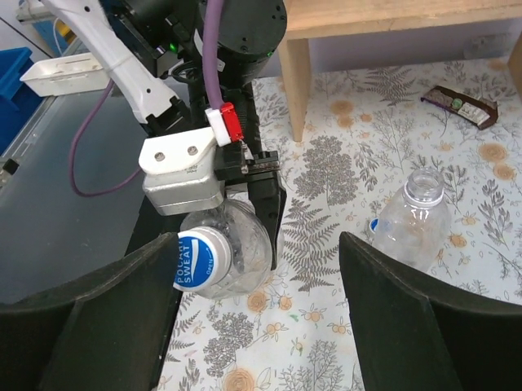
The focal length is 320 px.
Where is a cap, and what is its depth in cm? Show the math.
Position in the image: (205, 252)
Edge pixels: (200, 289), (207, 226)
Size in pixels = √((207 − 200)² + (289 − 226)²) = 63 px
Real size ≈ 3.1 cm
Depth = focal length × real size / size in pixels = 320 × 3.1 / 63 = 15.7 cm
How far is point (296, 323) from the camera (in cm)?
42.1
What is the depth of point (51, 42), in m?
2.282
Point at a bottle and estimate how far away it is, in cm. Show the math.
Position in the image: (412, 230)
Edge pixels: (390, 201), (448, 232)
Size in pixels = √((448 − 390)² + (232 − 201)²) = 66 px
Real size ≈ 5.8 cm
Depth = focal length × real size / size in pixels = 320 × 5.8 / 66 = 28.1 cm
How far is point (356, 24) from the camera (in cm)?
40.4
